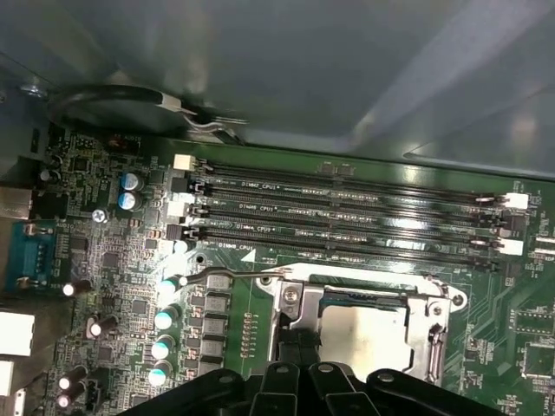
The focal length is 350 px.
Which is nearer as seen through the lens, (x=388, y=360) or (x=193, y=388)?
(x=193, y=388)

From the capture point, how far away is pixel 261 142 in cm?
16.8

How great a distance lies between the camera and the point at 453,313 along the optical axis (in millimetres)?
170

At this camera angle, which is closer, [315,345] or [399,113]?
[399,113]

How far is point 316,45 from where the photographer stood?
7.7 cm

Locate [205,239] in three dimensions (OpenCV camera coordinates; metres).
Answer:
(-0.034, 0.013, 0.166)

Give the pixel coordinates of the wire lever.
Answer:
(235,276)

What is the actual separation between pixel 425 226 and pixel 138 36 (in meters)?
0.14

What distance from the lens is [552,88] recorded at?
3.02 inches

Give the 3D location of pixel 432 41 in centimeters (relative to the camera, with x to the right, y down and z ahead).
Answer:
(3.2, -3.5, 6.9)

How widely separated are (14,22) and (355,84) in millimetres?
84

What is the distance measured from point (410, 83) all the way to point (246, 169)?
0.09m

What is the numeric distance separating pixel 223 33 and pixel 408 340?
0.15 metres

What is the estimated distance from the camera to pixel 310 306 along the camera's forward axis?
0.16 m

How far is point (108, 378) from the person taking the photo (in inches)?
6.56

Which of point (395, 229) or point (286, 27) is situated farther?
point (395, 229)

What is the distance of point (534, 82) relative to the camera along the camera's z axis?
0.244 feet

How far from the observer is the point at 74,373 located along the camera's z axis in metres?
0.16
